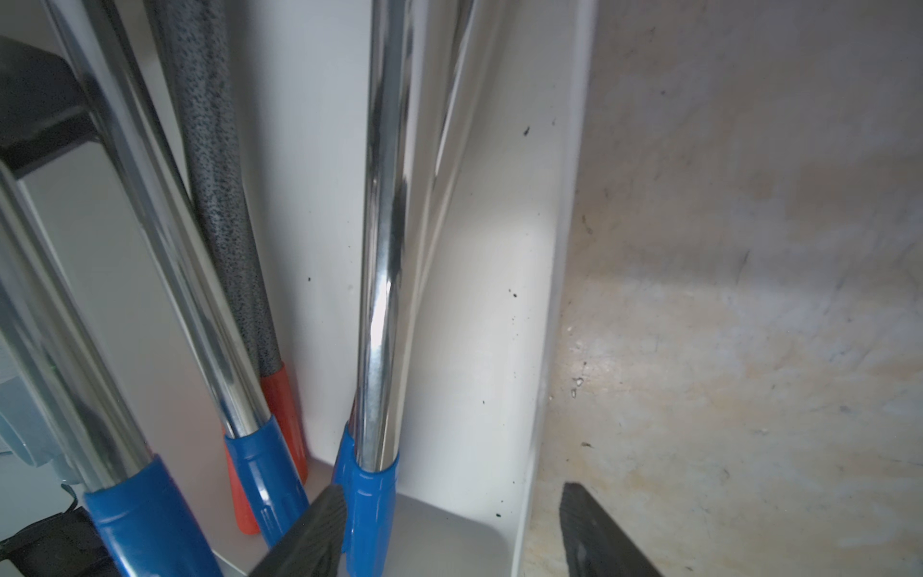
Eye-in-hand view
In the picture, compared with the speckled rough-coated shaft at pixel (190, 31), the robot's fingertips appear lower.
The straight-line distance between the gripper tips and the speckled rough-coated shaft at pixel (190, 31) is 19.0 centimeters.
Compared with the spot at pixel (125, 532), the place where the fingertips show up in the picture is higher.
